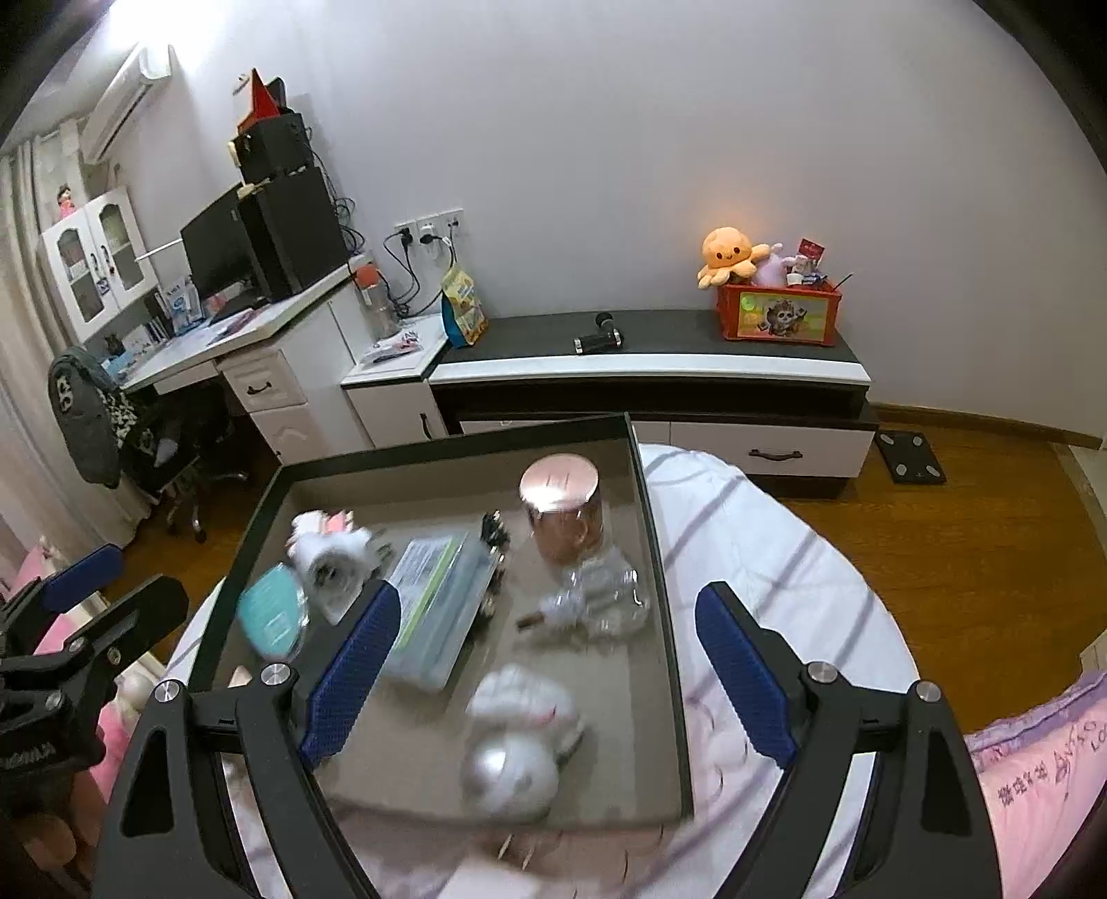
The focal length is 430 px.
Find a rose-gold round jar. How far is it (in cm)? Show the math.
Location: (559, 488)
Edge pixels: (549, 456), (582, 556)
Span in pixels = √((582 - 549)² + (556 - 456)²) = 105 px
True span ≈ 6.4 cm
Distance from the camera = focal length × true span / span in pixels = 430 × 6.4 / 105 = 26.2 cm
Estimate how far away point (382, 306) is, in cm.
124.9
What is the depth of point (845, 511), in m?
1.024
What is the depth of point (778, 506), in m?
0.264
